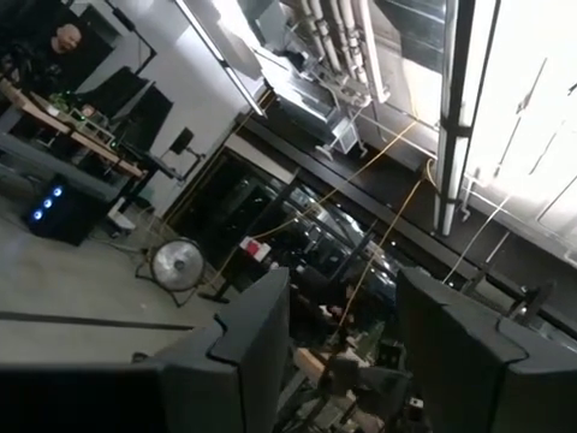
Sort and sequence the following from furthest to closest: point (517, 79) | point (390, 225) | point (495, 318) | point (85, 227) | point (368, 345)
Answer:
point (390, 225) → point (85, 227) → point (517, 79) → point (368, 345) → point (495, 318)

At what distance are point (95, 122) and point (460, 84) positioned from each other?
2983 millimetres

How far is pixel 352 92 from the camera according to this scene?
4.387 meters

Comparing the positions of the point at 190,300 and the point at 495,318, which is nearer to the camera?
the point at 495,318

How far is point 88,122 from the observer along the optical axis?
3.379 m

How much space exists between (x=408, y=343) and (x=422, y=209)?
17.492 feet

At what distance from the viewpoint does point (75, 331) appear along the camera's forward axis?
2396 mm

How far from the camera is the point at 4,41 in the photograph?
347.7 centimetres

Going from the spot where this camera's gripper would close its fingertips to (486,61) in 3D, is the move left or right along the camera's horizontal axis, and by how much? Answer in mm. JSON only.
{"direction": "right", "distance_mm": 855}

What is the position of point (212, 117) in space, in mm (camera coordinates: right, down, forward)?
(-1125, -1471, 5857)

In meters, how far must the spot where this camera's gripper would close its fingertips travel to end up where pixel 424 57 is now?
2.644

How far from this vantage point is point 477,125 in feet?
7.331

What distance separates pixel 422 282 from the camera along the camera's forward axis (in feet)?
0.296

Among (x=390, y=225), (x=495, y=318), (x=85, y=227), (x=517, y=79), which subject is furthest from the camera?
(x=390, y=225)

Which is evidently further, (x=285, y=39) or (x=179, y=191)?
(x=179, y=191)

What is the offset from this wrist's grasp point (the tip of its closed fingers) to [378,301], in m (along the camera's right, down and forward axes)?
(1.108, 1.041, 4.697)

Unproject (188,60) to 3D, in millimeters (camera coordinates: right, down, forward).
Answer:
(-1317, -2052, 5209)

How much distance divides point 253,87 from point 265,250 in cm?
240.2

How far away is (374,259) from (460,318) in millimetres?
5073

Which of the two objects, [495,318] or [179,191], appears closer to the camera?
[495,318]

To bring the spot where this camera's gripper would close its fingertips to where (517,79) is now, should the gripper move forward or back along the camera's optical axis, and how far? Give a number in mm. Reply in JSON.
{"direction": "forward", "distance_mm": 2642}

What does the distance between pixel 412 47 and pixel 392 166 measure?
314.3 centimetres

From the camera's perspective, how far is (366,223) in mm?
5191

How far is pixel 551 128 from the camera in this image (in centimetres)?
291.9

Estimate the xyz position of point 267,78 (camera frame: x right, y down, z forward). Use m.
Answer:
(-0.286, -1.909, 5.433)

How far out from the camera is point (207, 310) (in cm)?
437.4

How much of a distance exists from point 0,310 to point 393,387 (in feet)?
7.672
